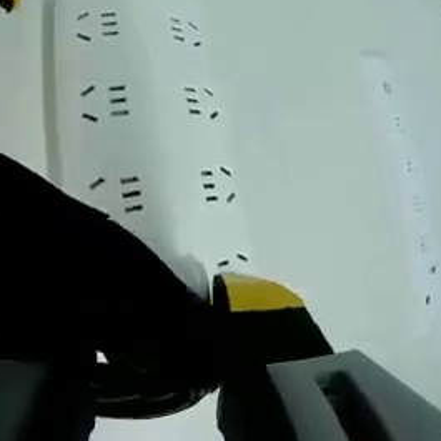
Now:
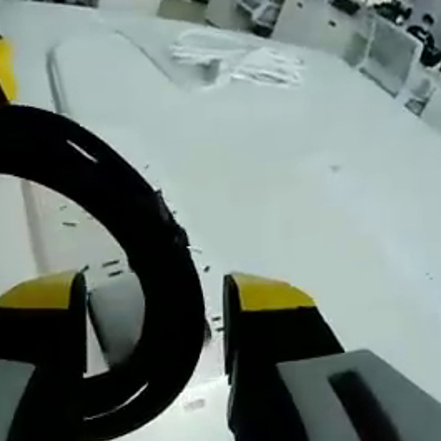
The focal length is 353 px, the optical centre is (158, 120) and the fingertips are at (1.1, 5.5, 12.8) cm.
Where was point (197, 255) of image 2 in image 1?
[224, 180]
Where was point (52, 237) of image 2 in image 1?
[68, 131]
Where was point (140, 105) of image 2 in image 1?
out of view
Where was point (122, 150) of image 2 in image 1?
[165, 10]
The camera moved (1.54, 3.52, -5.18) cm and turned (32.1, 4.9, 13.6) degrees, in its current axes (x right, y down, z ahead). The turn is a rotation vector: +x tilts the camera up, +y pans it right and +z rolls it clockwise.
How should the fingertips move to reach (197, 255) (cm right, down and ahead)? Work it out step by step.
In image 1: (224, 180)
Lens distortion: small
Corrected for the turn = (224, 180) rotated by (-32.1, -4.9, -13.6) degrees = (251, 407)
Disparity in y = 407 - 255 = 152 px
Pixels from centre = 407 - 120 = 287 px
Depth = (focal length * move down - pixels from centre * move ahead) / disparity = (353 * 3.52 - 287 * (-5.18)) / 152 = (1242.56 - (-1486.66)) / 152 = 2729.22 / 152 = 18.0 cm
Right of the camera: about 2.1 cm
Down from the camera: about 7.3 cm
From the fingertips = (right, down, depth) - fingertips = (2.1, 7.3, 18.0) - (1.1, 5.5, 12.8) = (1.0, 1.8, 5.2) cm
Between the fingers? no
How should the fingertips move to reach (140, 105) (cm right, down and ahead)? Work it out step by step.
In image 1: out of view, so can't triangulate
Depth: about 37.4 cm
Right of the camera = (x - centre x) * depth / focal length = (140 - 158) * 37.4 / 353 = -1.9 cm
Down from the camera = (y - centre y) * depth / focal length = (105 - 120) * 37.4 / 353 = -1.6 cm
From the fingertips = (right, down, depth) - fingertips = (-1.9, -1.6, 37.4) - (1.1, 5.5, 12.8) = (-3.0, -7.1, 24.6) cm
Between the fingers? no
